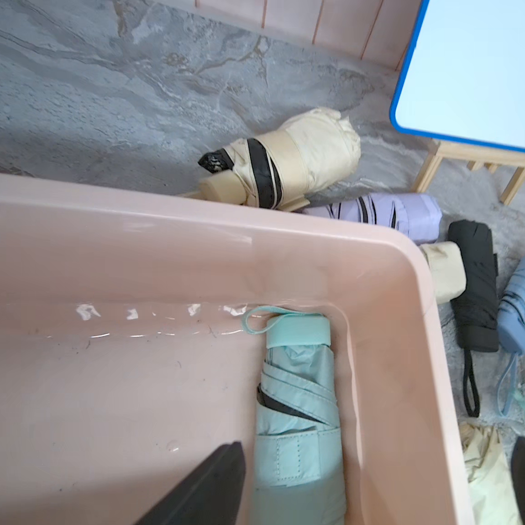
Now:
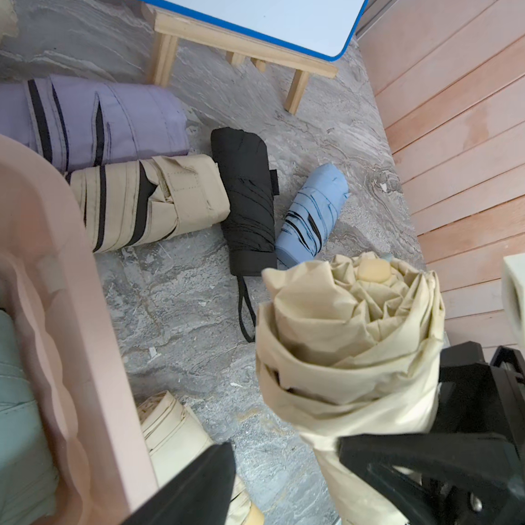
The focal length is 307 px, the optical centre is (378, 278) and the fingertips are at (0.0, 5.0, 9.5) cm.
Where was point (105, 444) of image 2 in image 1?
[433, 468]
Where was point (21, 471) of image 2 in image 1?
[333, 486]
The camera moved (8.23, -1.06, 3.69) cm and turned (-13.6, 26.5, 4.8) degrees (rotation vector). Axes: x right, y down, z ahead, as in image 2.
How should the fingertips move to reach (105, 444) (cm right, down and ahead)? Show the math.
Match in image 1: (433, 468)
Lens distortion: small
Without the rotation = (433, 468) rotated by (13.6, -26.5, -4.8) degrees = (301, 381)
Parallax in x = 301 - 105 = 196 px
Pixels from centre = 301 - 378 = -77 px
Depth = (focal length * move right - pixels from centre * move ahead) / parallax = (307 * 8.23 - (-77) * 3.69) / 196 = (2526.61 - (-284.13)) / 196 = 2810.74 / 196 = 14.3 cm
Right of the camera ~ -12.8 cm
Down from the camera ~ 7.2 cm
From the fingertips = (right, down, depth) - fingertips = (-12.8, 7.2, 14.3) - (0.0, 5.0, 9.5) = (-12.8, 2.2, 4.8) cm
Is that point where the fingertips would close? no
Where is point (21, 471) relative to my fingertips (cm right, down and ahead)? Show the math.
Match in image 1: (333, 486)
Lens distortion: small
Without the rotation = (333, 486) rotated by (13.6, -26.5, -4.8) degrees = (200, 426)
Parallax in x = 200 - 21 = 179 px
Pixels from centre = 200 - 378 = -178 px
Depth = (focal length * move right - pixels from centre * move ahead) / parallax = (307 * 8.23 - (-178) * 3.69) / 179 = (2526.61 - (-656.82)) / 179 = 3183.43 / 179 = 17.8 cm
Right of the camera ~ -20.8 cm
Down from the camera ~ 10.5 cm
From the fingertips = (right, down, depth) - fingertips = (-20.8, 10.5, 17.8) - (0.0, 5.0, 9.5) = (-20.8, 5.5, 8.3) cm
Is that point where the fingertips would close? no
